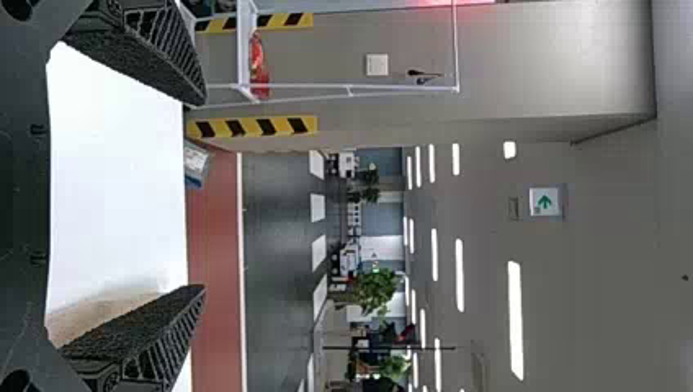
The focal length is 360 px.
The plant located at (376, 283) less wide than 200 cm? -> yes
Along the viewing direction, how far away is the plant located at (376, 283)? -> 8.406 m
